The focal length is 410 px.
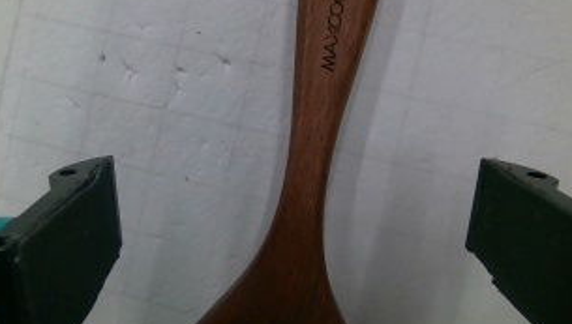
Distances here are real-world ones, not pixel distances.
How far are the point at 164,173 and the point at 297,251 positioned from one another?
0.05 m

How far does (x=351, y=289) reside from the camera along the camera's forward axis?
4.88 inches

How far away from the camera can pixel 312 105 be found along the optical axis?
111mm

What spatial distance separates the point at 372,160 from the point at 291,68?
1.45 inches

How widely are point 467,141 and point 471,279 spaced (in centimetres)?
4.1

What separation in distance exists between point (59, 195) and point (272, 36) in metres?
0.08

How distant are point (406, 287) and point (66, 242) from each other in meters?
0.10

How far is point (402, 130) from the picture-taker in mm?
124

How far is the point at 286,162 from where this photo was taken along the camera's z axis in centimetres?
12.4

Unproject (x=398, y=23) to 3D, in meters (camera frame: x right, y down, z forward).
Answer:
(0.033, -0.042, 0.124)

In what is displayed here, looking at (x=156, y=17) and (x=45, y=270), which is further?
(x=156, y=17)

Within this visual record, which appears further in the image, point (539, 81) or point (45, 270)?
point (539, 81)

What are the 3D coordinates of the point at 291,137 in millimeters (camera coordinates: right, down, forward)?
(1, -7, 113)

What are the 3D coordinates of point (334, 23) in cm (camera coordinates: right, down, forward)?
(1.3, -3.7, 11.0)

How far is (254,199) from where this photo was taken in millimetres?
124

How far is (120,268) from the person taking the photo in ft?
0.41

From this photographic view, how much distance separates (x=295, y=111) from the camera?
0.11 m

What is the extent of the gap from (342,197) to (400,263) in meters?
0.03

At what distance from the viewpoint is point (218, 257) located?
12.4 centimetres

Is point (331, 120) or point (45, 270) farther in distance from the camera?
point (331, 120)

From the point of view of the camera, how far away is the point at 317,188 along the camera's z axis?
4.40 inches
